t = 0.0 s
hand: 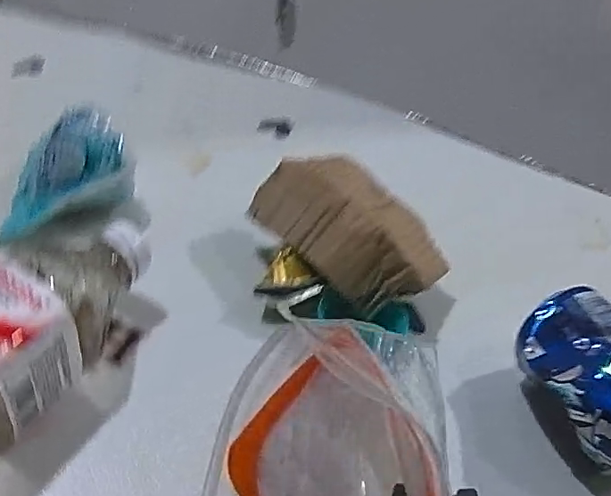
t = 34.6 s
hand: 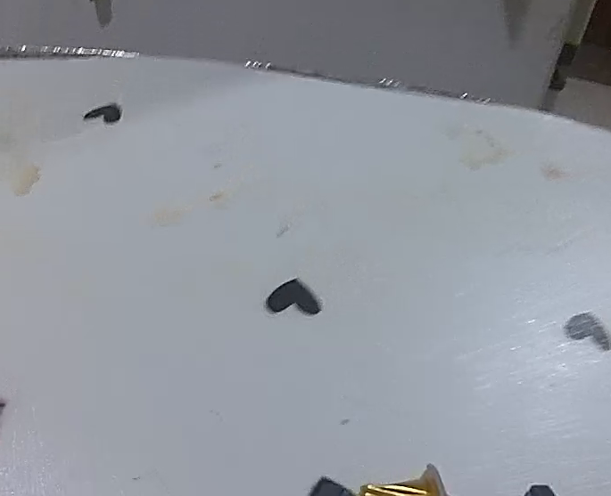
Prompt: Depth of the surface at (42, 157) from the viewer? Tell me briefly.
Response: It's about 42.0 centimetres away.

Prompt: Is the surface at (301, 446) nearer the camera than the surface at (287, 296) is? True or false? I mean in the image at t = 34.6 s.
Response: True.

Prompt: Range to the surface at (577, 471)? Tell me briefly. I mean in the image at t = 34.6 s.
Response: Estimated at 26.8 centimetres.

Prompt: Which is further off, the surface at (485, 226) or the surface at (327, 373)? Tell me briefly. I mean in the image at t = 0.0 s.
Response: The more distant is the surface at (485, 226).

